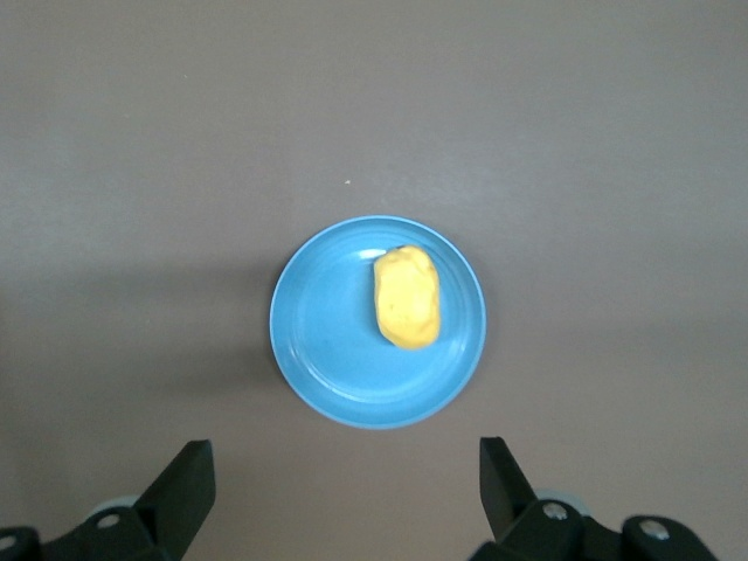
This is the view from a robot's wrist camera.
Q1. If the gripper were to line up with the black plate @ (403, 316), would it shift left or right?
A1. I can't see the black plate here.

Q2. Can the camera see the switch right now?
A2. no

Q3. How far in front of the end effector tip, along its axis, is the plate? In cm, please. Roughly is fine.
A3. Close to 27 centimeters.

